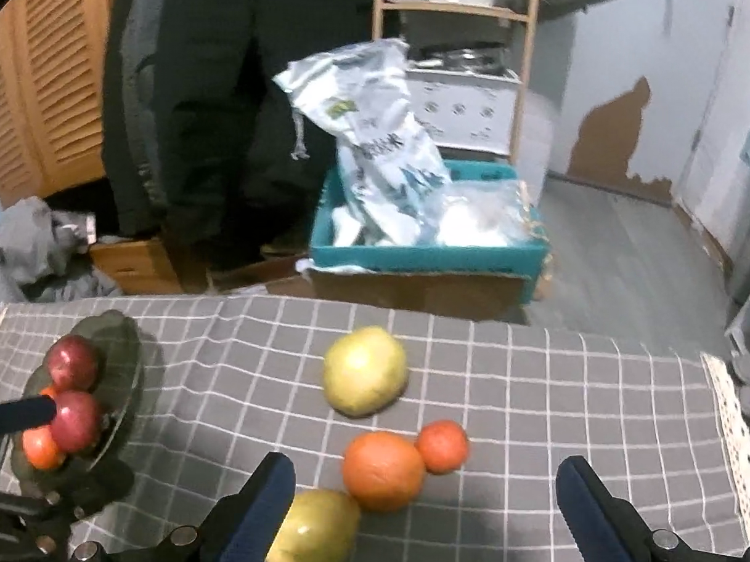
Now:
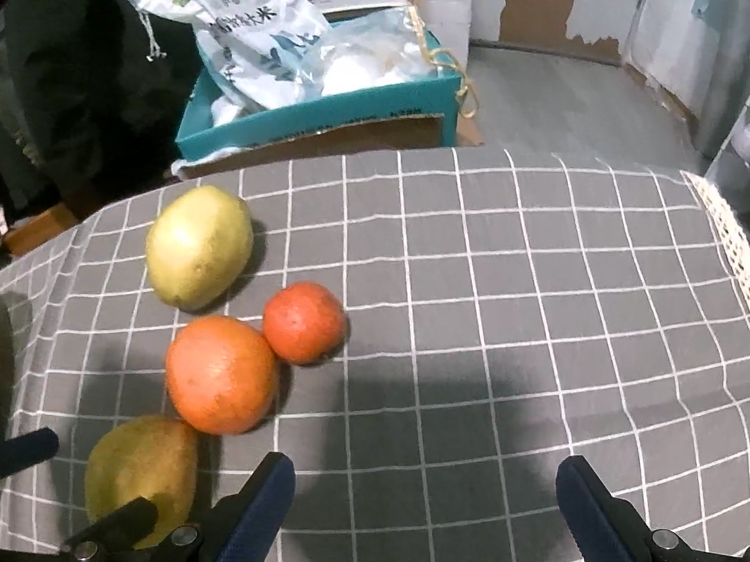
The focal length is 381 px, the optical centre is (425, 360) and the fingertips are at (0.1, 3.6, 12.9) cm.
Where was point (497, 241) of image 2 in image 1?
[567, 406]
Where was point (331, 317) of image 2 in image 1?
[466, 448]
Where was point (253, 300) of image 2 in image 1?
[398, 418]
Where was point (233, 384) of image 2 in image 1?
[405, 481]
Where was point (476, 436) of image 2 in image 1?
[539, 532]
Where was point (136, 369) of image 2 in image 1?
[291, 446]
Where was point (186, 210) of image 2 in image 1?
[370, 348]
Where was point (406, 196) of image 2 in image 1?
[512, 363]
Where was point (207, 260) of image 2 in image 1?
[382, 388]
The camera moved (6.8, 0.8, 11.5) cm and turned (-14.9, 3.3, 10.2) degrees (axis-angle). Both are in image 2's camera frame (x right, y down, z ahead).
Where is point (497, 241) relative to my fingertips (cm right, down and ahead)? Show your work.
Match in image 1: (567, 406)
Lens distortion: too large to triangulate
Depth ≈ 24.1 cm
Right of the camera ≈ 4.8 cm
Down from the camera ≈ -7.9 cm
Offset = (right, down, depth) - fingertips = (4.8, -7.9, 24.1) - (0.1, 3.6, 12.9) = (4.7, -11.5, 11.2) cm
If I closed now, would that point be between the fingertips? no
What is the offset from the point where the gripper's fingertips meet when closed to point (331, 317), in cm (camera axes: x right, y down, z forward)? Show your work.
Match in image 1: (466, 448)
Lens distortion: small
Corrected for the turn = (466, 448) rotated by (14.9, -3.3, -10.2) degrees = (449, 341)
Disparity in x = 449 - 331 = 118 px
Pixels from centre = 449 - 425 = 24 px
Depth = (focal length * move right - pixels from centre * move ahead) / disparity = (381 * 6.8 - 24 * 11.5) / 118 = (2590.8 - 276) / 118 = 2314.8 / 118 = 19.6 cm
Right of the camera ≈ -5.0 cm
Down from the camera ≈ -2.2 cm
Offset = (right, down, depth) - fingertips = (-5.0, -2.2, 19.6) - (0.1, 3.6, 12.9) = (-5.1, -5.8, 6.7) cm
If I closed now, would that point be between the fingertips? no
